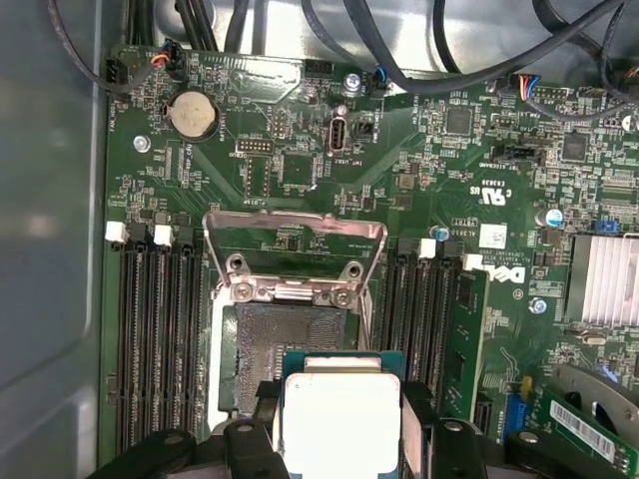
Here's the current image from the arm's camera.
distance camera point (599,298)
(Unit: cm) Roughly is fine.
19 centimetres
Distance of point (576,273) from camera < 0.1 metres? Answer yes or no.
no
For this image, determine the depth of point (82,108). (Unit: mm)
165 millimetres
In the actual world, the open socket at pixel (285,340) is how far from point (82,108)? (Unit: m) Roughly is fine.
0.14 metres
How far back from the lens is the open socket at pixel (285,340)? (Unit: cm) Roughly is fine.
19 centimetres
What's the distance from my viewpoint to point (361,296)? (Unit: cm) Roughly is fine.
19 centimetres
